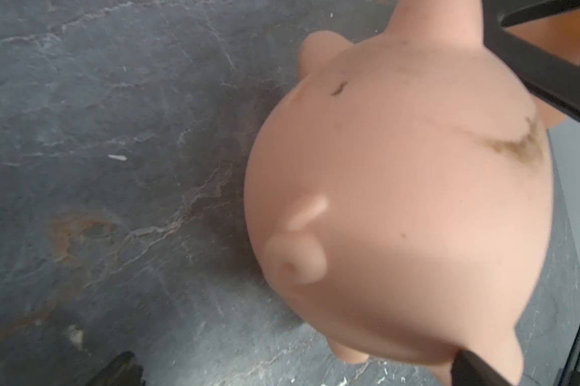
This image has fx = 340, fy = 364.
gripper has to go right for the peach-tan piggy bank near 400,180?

yes

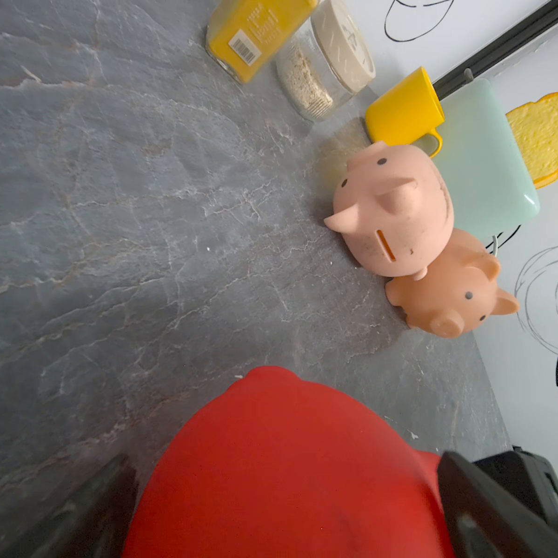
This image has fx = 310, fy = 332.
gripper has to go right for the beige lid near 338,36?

yes

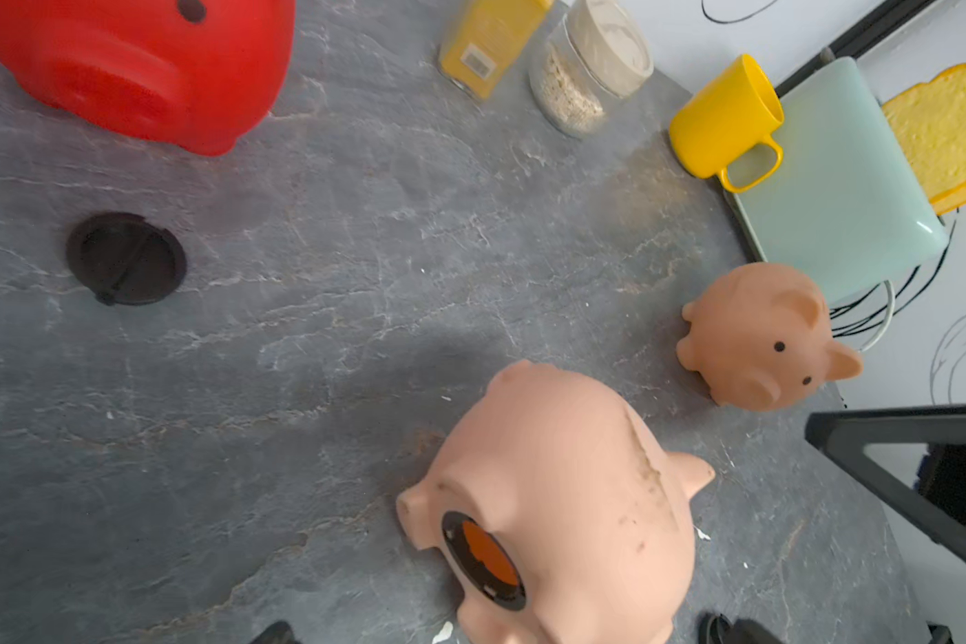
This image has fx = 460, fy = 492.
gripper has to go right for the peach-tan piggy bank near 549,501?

yes

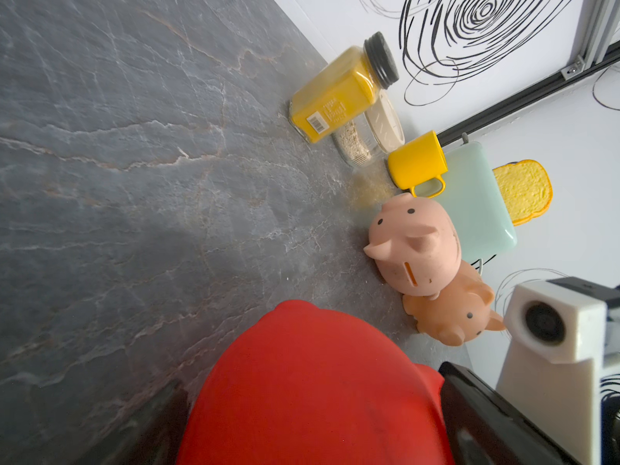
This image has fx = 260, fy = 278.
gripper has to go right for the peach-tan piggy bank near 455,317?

yes

